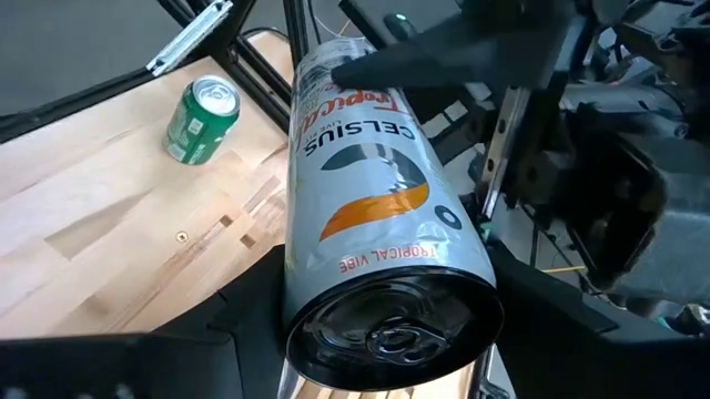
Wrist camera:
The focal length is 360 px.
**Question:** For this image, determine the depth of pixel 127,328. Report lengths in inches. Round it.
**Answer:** Around 15 inches.

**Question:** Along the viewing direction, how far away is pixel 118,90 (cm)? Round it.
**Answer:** Estimated at 47 centimetres.

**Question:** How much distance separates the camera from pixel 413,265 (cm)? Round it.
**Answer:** I'd say 8 centimetres.

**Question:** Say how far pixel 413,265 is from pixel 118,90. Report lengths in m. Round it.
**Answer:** Looks like 0.54 metres.

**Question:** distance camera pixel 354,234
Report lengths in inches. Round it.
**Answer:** It's about 3 inches away.

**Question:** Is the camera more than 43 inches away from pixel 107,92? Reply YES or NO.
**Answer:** NO

